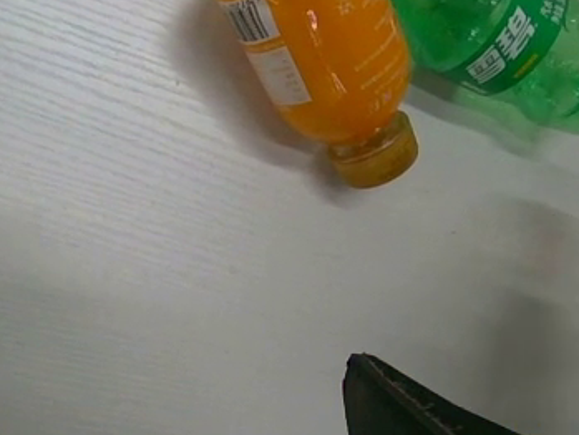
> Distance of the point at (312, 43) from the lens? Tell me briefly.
The depth is 272 mm.
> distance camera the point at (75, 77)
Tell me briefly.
290 mm.
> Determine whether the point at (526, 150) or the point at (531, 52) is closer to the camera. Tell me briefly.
It looks like the point at (531, 52) is nearer.
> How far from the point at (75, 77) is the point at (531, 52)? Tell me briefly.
My estimate is 209 mm.
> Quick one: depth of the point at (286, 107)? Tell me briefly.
Roughly 296 mm.
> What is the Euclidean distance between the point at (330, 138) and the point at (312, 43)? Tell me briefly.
roughly 48 mm
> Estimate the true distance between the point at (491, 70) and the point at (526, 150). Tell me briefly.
Estimated: 85 mm.
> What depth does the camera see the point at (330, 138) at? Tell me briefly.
I'd estimate 305 mm.
